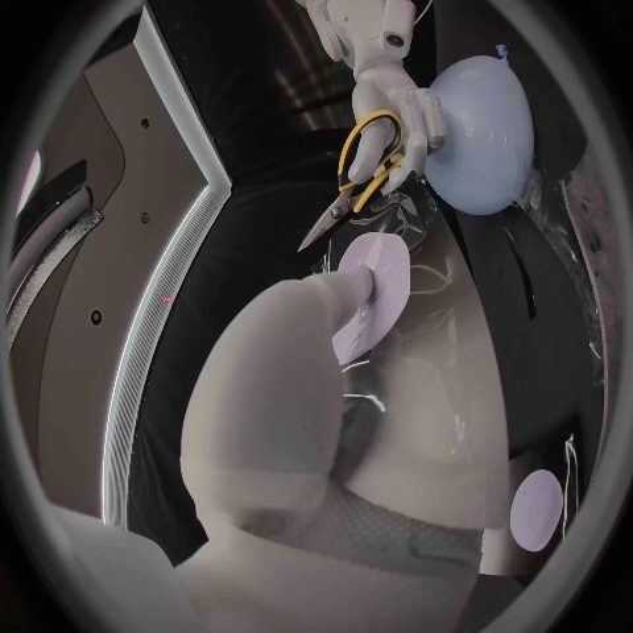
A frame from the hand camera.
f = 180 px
the spot at pixel (232, 181) distance from lens: 141 cm
estimated depth of the spot at pixel (300, 133): 102 cm
distance from the spot at pixel (300, 168) to the spot at pixel (300, 133): 21 cm
the spot at pixel (300, 168) observed depth: 116 cm
range the spot at pixel (226, 144) to the spot at pixel (269, 120): 48 cm
the spot at pixel (226, 144) depth estimate: 114 cm
the spot at pixel (240, 249) z-depth: 105 cm
